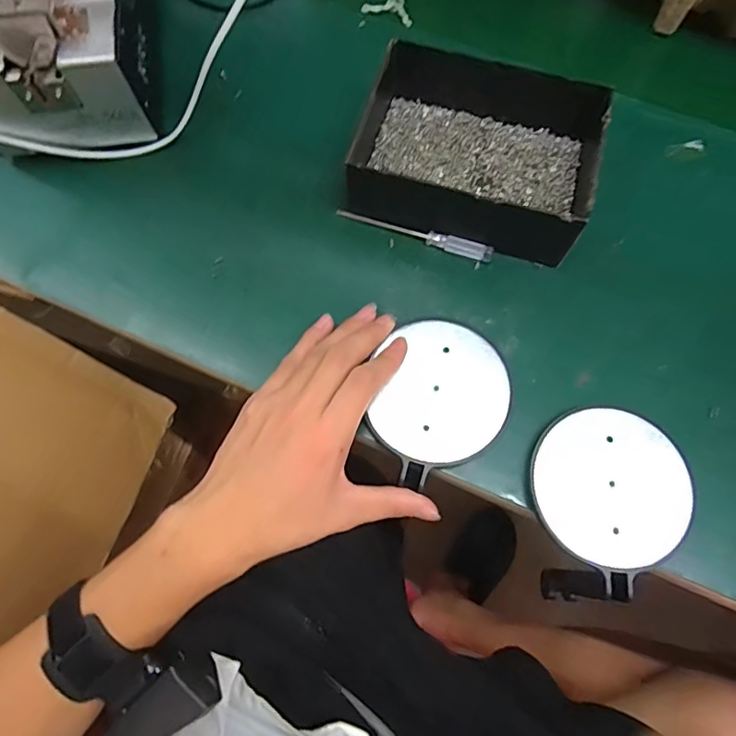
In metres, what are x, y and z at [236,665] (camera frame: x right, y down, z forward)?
(-0.103, 0.233, 0.405)

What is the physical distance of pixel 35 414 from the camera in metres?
0.338

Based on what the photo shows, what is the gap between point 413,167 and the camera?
0.393 metres

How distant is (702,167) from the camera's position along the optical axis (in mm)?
400

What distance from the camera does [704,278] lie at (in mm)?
372

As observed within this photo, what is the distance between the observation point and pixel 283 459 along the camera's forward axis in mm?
293

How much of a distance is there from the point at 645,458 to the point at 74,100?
0.449 m

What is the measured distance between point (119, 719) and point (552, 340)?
1.143 feet

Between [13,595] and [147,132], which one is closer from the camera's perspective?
[13,595]

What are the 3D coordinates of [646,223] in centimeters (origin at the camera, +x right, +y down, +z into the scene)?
(20.9, -10.9, 38.8)

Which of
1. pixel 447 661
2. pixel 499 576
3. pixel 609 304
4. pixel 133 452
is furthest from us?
pixel 499 576

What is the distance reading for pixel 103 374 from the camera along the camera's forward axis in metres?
0.386

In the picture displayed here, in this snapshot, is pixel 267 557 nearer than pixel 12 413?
Yes

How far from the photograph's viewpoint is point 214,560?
286 mm

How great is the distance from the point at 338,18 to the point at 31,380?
38.7 cm

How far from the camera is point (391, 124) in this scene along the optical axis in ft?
1.325

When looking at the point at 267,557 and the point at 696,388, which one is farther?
the point at 696,388

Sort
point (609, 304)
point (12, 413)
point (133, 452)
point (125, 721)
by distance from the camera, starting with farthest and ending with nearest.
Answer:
point (133, 452) > point (609, 304) > point (12, 413) > point (125, 721)

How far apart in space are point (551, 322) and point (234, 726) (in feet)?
1.233

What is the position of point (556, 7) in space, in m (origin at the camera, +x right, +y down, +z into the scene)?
(0.177, -0.339, 0.487)

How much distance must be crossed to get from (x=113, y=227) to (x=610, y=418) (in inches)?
14.78

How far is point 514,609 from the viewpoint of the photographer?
2.909 feet

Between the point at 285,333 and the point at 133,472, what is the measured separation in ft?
0.566
